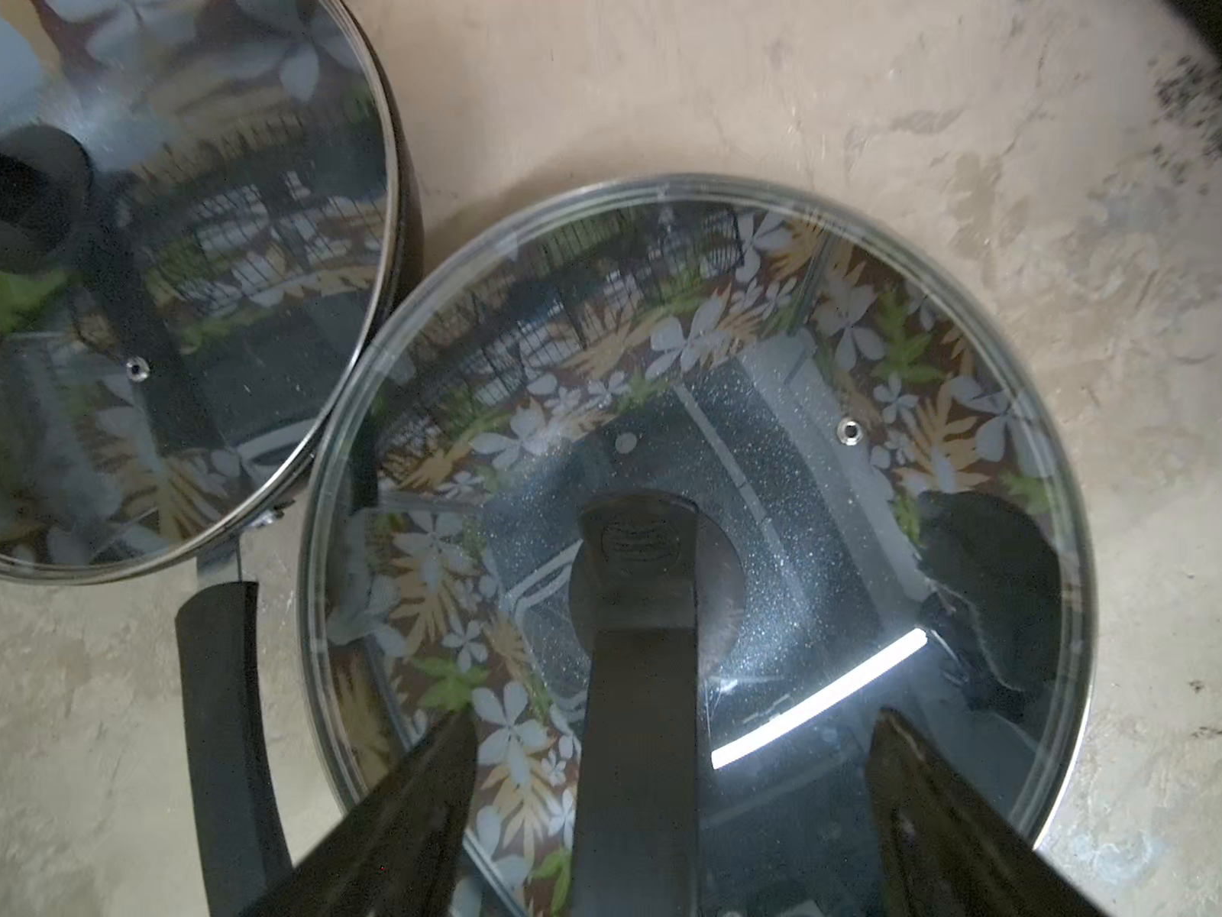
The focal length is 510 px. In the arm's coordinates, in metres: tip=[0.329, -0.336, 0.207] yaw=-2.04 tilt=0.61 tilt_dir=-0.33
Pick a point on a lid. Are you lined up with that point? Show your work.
Lid: at (155, 338)
Where the gripper would land if it went straight down: (690, 681)
Error right in the picture ≈ -0.258 m
Error up in the picture ≈ 0.119 m
Picture right, in the arm's axes = (cos(yaw), sin(yaw)) = (cos(-2.04), sin(-2.04)) = (-0.452, -0.892)
Picture up, in the arm's axes = (-sin(yaw), cos(yaw)) = (0.892, -0.452)
Move = error right × picture right + error up × picture up = -0.258 × (-0.452, -0.892) + 0.119 × (0.892, -0.452) = (0.223, 0.176) m
Target = tip + move = (0.329, -0.336) + (0.223, 0.176) = (0.552, -0.160) m
Length of the move = √(0.223² + 0.176²) = 0.284 m
Lined up (within 0.02 m)? 0.284 ≥ 0.02, so no
